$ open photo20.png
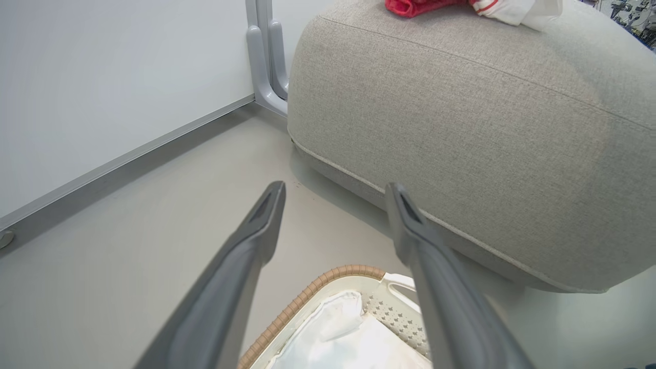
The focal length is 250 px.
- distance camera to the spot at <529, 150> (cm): 26
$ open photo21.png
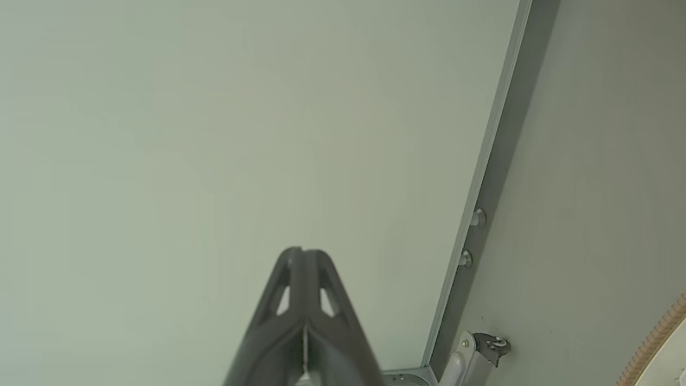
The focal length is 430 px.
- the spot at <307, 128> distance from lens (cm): 64
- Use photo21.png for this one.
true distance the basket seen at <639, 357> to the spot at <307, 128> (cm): 47
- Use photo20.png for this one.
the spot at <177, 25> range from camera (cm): 42
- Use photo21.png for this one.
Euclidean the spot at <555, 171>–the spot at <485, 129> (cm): 13
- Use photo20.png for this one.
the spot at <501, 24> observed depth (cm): 29
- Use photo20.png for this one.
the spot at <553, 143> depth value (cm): 25
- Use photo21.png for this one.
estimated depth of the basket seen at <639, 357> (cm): 37
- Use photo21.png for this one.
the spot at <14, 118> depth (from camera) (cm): 53
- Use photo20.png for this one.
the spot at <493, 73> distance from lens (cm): 27
